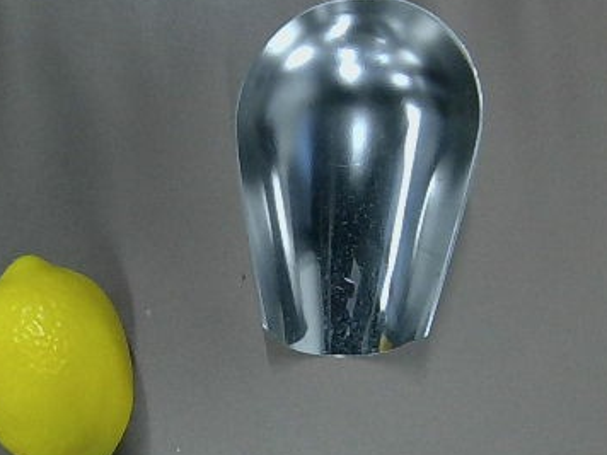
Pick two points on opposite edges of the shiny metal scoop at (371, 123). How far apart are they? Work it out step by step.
Physical span ≈ 9.6 cm
Edge pixels: (237, 123), (479, 123)
Span in the image = 479 − 237 = 242 px
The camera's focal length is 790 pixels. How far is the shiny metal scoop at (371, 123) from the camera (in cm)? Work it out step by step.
Distance = focal length × physical span ÷ span in the image = 790 × 9.6 ÷ 242 = 31.3 cm
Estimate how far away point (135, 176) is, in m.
0.355
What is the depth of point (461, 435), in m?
0.349
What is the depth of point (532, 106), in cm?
34.5
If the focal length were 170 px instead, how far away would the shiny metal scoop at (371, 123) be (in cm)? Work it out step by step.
Distance = focal length × physical span ÷ span in the image = 170 × 9.6 ÷ 242 = 6.7 cm
